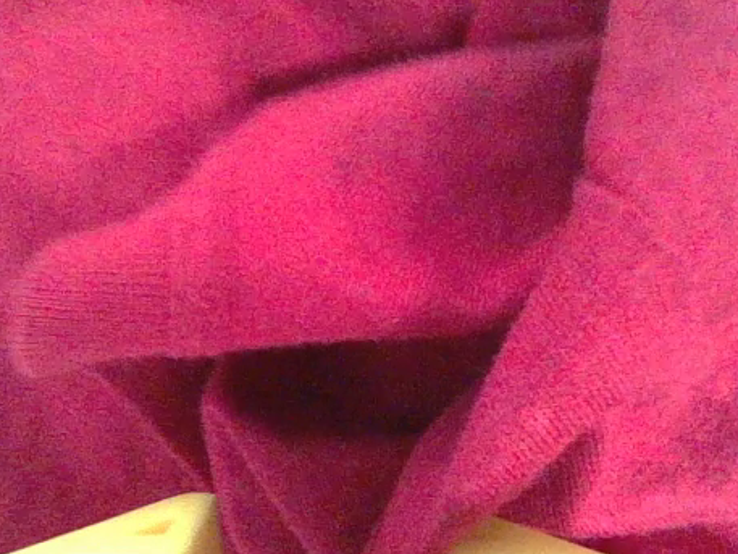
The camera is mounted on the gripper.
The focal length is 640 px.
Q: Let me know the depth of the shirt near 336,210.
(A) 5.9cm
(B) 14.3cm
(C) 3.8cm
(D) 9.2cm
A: D
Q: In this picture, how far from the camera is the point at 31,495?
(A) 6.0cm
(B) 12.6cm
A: B
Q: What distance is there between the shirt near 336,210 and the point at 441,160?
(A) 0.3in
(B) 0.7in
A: B
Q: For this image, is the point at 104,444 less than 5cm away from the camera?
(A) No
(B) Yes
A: A
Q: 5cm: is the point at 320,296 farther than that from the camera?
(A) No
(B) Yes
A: B
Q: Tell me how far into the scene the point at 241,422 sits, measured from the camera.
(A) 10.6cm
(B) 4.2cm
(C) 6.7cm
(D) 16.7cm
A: A
